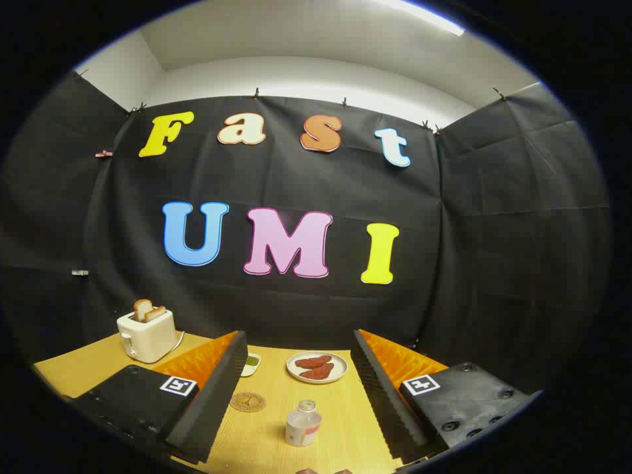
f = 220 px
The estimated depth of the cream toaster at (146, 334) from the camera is 409 millimetres.
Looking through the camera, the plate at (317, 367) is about 578 millimetres away.
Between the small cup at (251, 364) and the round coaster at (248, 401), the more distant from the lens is the small cup.
